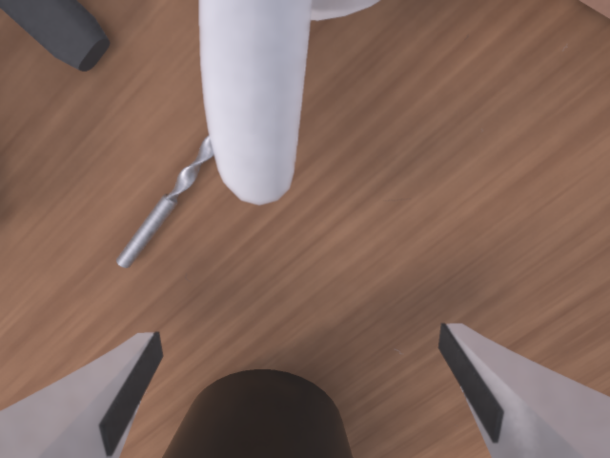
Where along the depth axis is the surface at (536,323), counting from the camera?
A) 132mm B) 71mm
A
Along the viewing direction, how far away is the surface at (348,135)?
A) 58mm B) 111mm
B
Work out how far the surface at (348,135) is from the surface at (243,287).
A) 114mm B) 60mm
B
